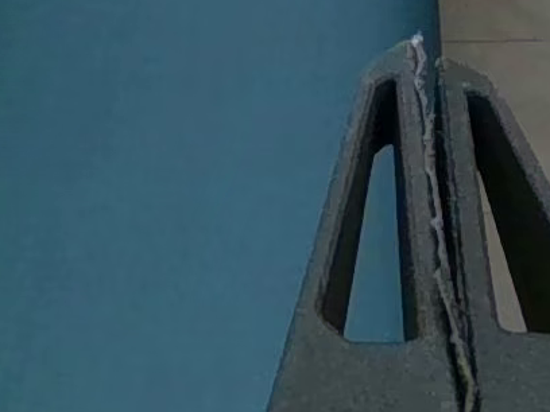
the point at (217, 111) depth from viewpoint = 679 mm
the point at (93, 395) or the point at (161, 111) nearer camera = the point at (93, 395)
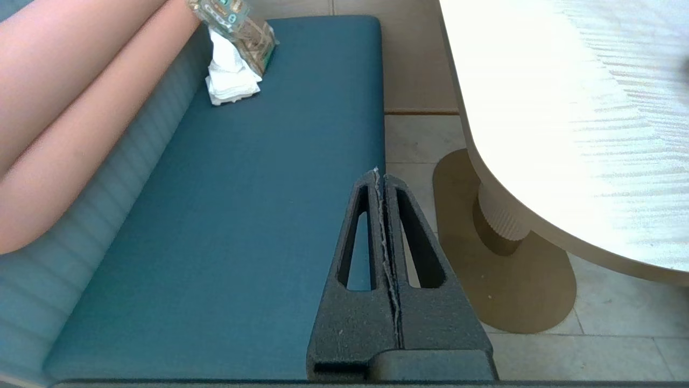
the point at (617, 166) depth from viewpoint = 324 mm
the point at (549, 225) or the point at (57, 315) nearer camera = the point at (549, 225)
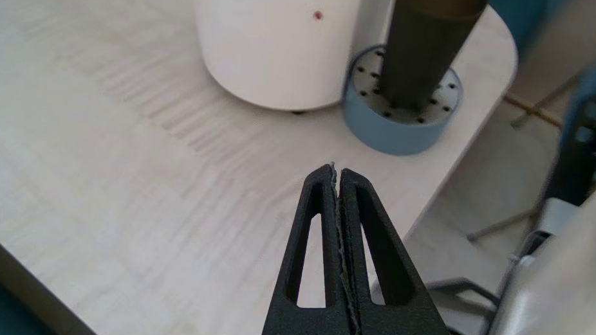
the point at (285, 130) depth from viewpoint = 467 mm
